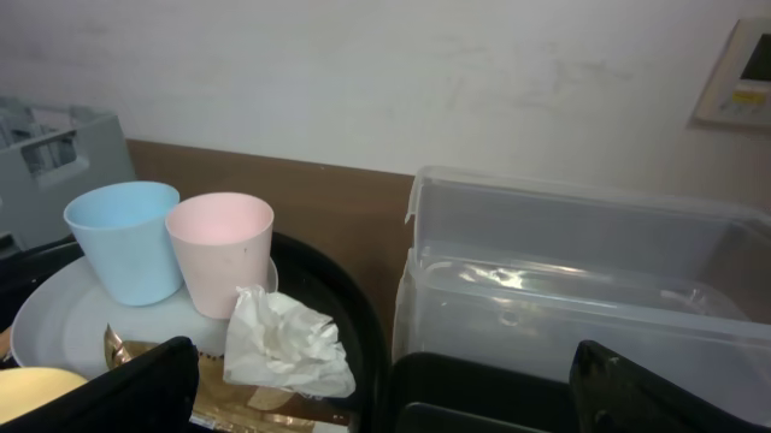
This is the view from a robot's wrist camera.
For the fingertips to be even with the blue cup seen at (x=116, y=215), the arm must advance 21.5 centimeters.
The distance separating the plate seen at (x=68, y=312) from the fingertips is 33.1 centimeters.
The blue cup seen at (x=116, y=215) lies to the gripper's left.
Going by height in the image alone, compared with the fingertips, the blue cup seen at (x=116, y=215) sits higher.
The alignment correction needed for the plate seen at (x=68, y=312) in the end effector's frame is 25.1 centimeters to the left and 12.7 centimeters down.
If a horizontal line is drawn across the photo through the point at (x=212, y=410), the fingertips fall above it.
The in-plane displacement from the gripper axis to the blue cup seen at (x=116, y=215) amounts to 21.9 centimeters to the left and 6.1 centimeters down.
